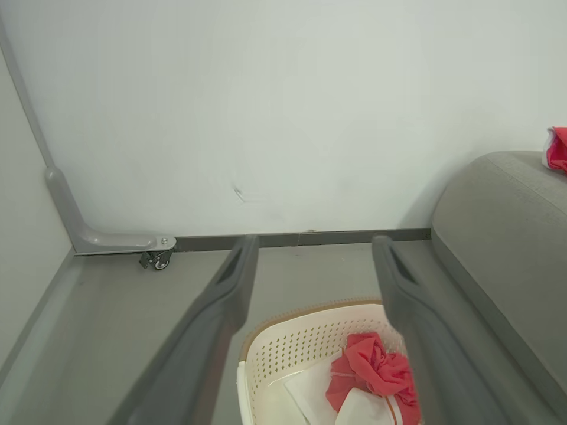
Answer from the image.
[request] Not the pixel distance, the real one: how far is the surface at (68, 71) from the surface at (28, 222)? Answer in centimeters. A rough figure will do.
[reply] 26 centimeters
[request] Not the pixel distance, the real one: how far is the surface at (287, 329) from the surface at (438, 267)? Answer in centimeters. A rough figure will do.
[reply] 54 centimeters
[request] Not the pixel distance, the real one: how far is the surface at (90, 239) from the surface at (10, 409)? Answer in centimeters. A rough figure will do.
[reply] 30 centimeters
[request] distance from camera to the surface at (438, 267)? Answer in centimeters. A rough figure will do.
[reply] 78 centimeters
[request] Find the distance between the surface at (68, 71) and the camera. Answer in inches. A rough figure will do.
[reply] 19 inches
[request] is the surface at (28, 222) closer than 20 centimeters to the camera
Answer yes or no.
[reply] No
